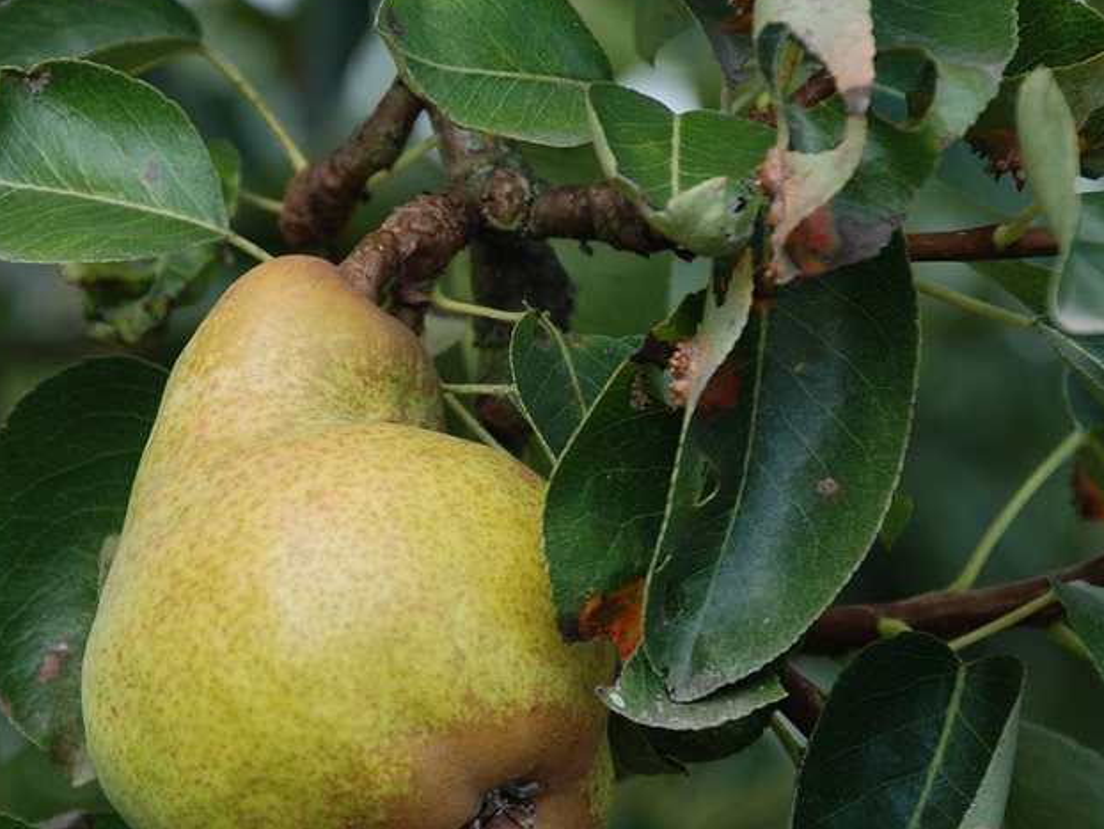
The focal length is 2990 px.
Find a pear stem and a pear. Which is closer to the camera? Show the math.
Pear stem: pixel (1017, 508), depth ≈ 46.2 cm
Pear: pixel (341, 652), depth ≈ 35.3 cm
Comparison: 35.3 < 46.2
Closer to the camera: pear
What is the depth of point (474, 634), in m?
0.36
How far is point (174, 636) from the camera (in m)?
0.36
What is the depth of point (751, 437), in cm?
37.3
